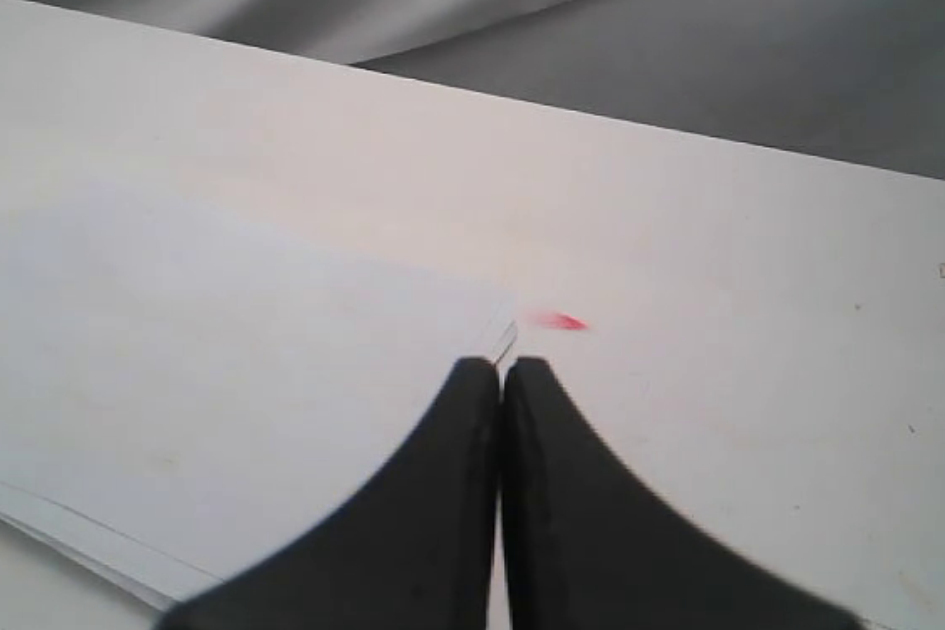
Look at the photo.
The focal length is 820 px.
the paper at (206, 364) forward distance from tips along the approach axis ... 0.28 metres
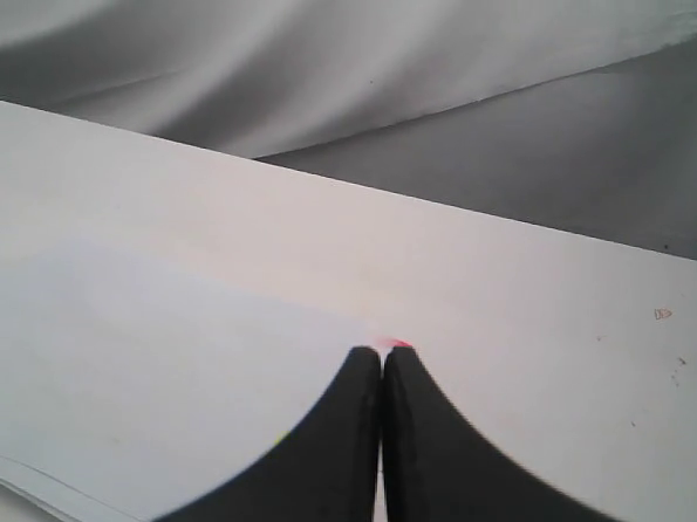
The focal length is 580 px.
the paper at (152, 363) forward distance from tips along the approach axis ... 0.28 metres
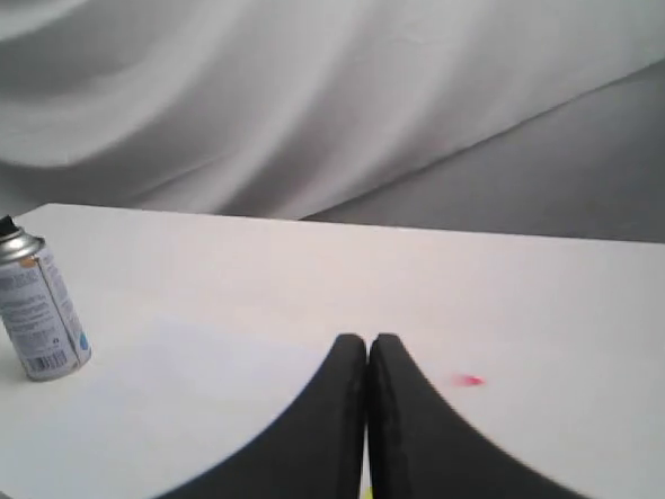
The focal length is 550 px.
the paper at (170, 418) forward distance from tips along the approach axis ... 0.30 metres
